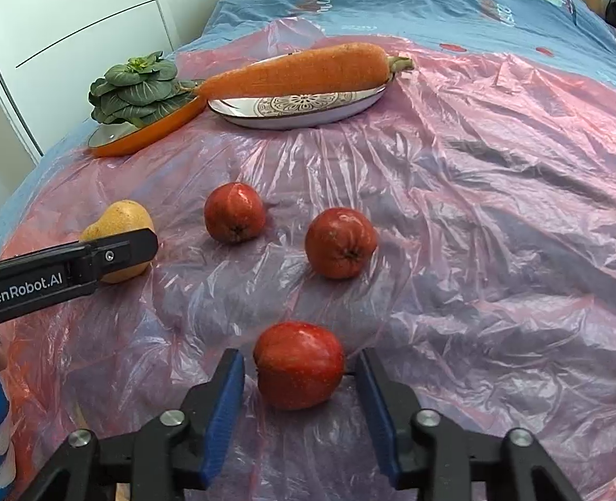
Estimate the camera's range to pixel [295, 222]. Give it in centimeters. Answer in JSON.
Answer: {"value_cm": 17.5}
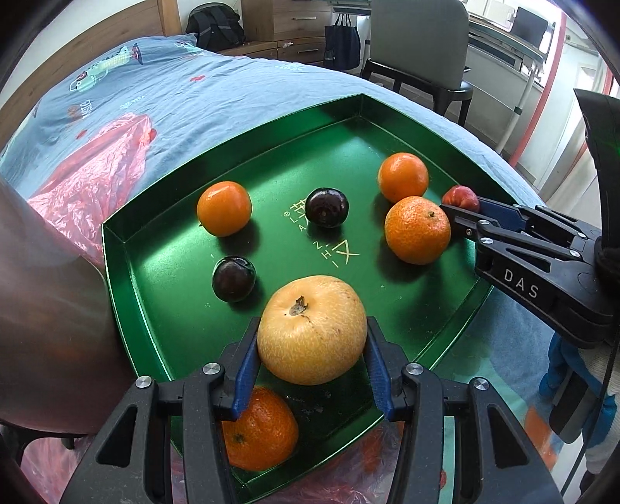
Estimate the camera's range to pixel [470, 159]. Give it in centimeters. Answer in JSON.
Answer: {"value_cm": 16.8}
